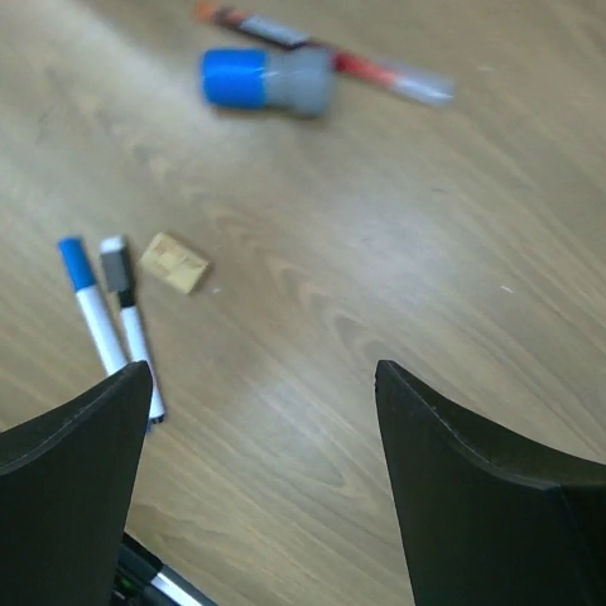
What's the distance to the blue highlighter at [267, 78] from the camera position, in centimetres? 24.5 cm.
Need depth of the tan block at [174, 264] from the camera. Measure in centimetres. 27.5 cm.
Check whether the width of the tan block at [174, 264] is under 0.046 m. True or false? True.
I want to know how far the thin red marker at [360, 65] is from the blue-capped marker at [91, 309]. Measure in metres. 0.201 m.
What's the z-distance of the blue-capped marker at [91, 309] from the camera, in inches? 11.1 in.
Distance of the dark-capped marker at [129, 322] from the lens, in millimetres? 284 mm.
